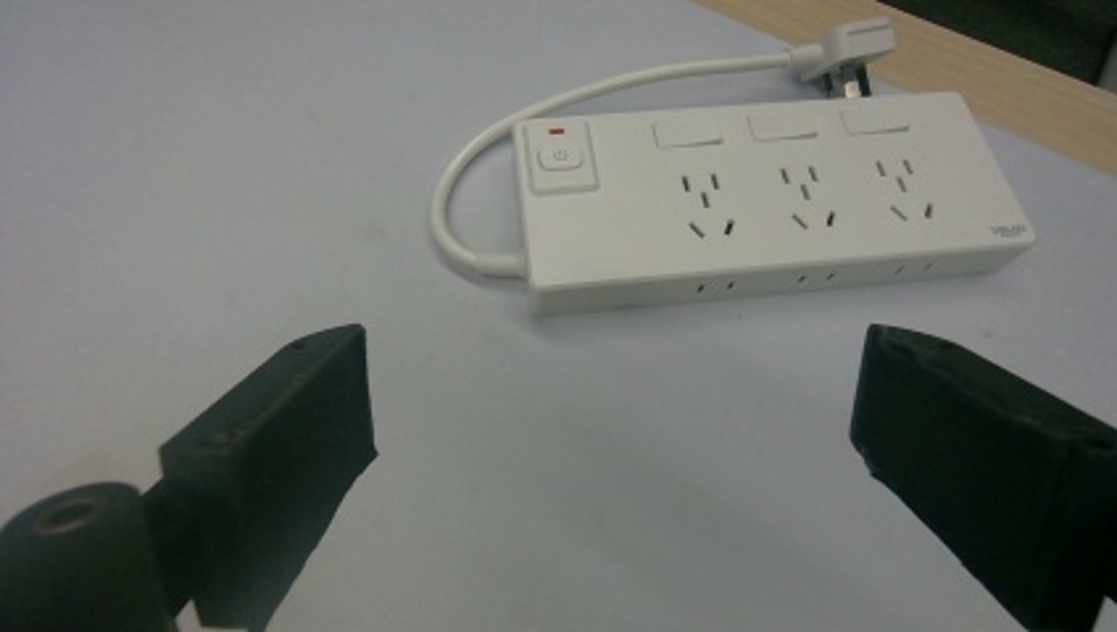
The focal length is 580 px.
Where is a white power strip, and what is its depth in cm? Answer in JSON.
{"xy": [765, 198], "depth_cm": 23.9}
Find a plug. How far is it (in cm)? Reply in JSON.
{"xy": [844, 59], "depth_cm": 26.8}
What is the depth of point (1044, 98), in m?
0.333
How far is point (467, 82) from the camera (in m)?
0.294
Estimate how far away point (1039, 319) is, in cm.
24.9
